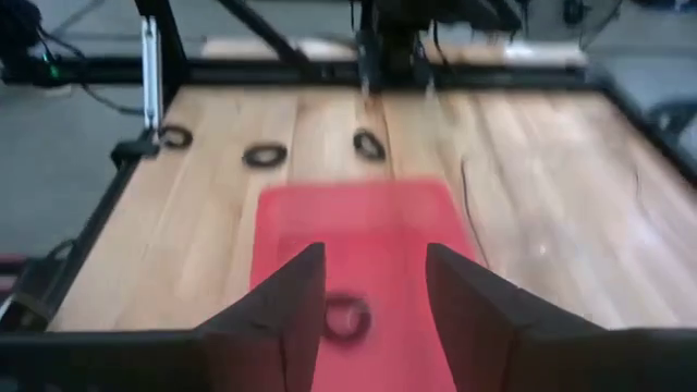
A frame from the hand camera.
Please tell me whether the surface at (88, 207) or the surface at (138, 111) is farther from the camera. the surface at (138, 111)
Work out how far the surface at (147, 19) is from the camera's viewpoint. 492 mm
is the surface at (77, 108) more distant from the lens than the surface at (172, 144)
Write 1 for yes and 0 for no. 1
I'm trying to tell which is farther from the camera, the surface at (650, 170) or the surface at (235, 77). the surface at (235, 77)
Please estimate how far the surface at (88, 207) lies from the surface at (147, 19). 275 mm
